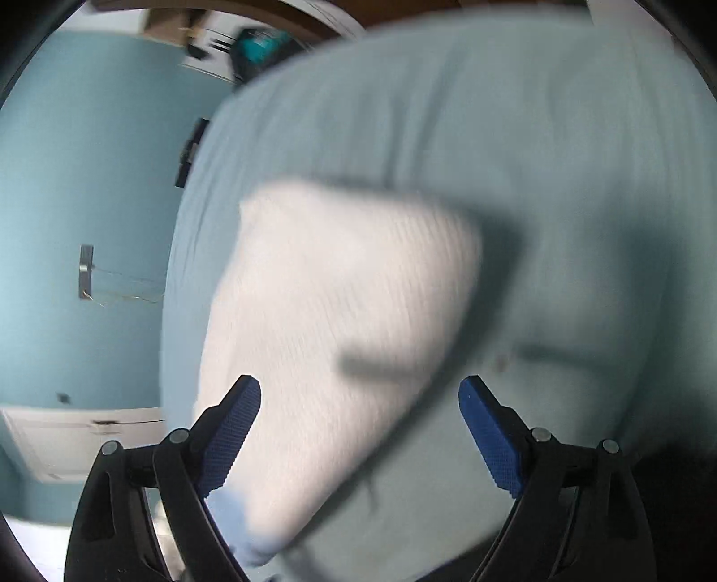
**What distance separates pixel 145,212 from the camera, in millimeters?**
1187

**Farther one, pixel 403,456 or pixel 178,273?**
pixel 178,273

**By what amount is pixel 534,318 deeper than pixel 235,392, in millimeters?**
32

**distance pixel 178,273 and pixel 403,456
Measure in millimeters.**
620

